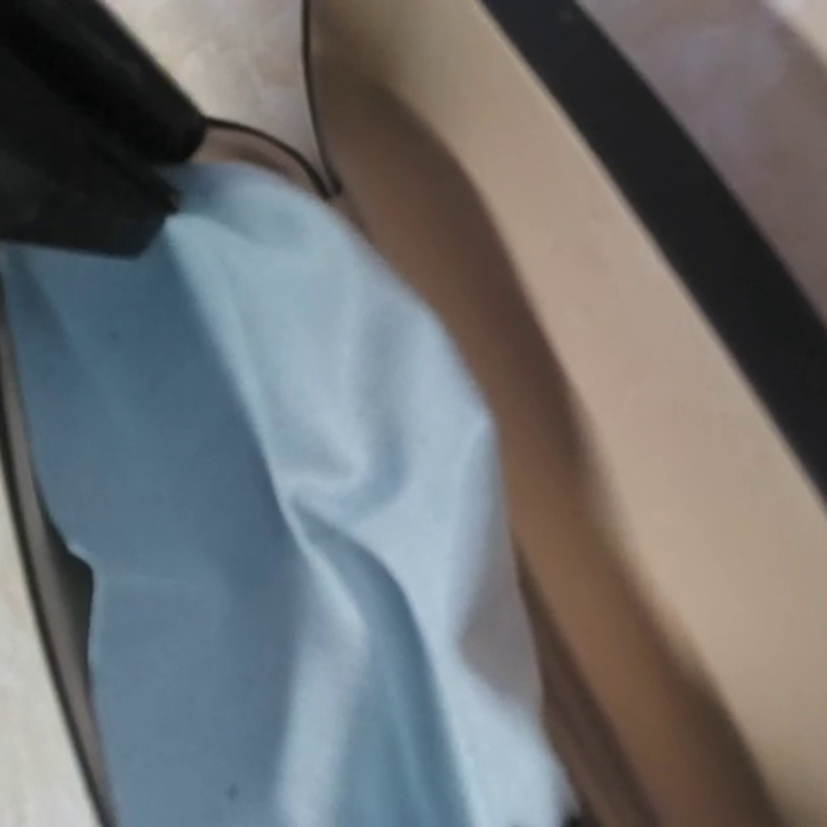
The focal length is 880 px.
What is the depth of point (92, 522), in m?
0.107
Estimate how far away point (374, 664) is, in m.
0.110
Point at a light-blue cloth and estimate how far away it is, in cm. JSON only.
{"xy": [261, 429], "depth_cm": 12.4}
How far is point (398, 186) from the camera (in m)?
0.139
